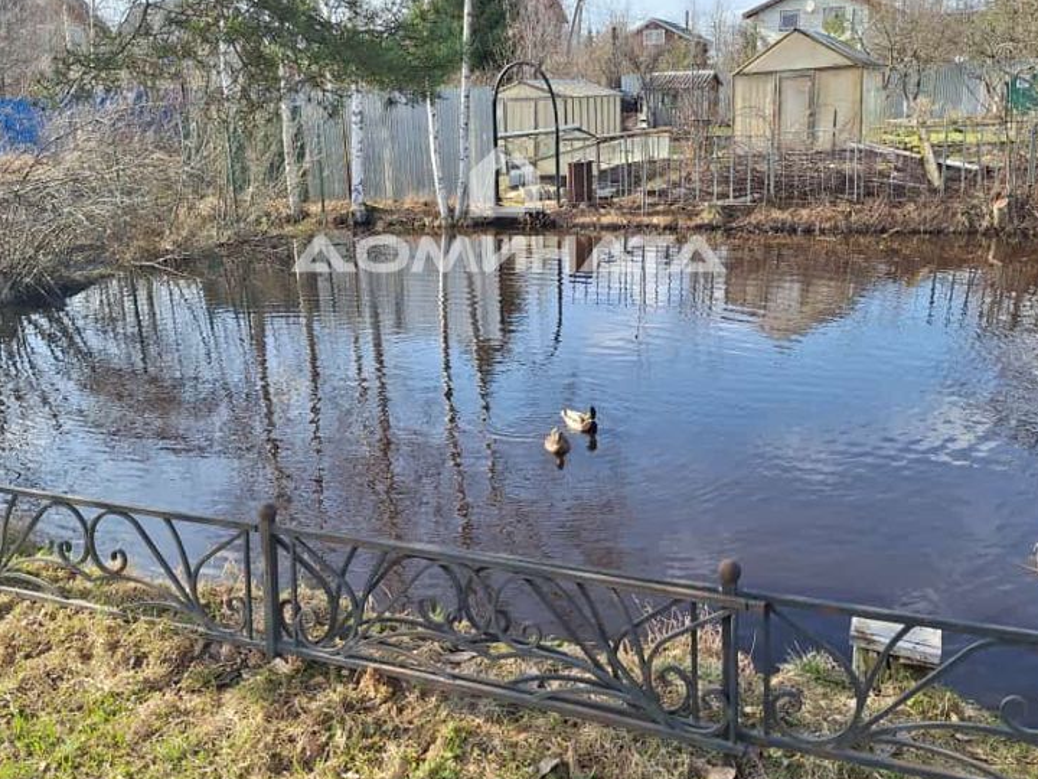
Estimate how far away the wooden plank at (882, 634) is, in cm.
376.8
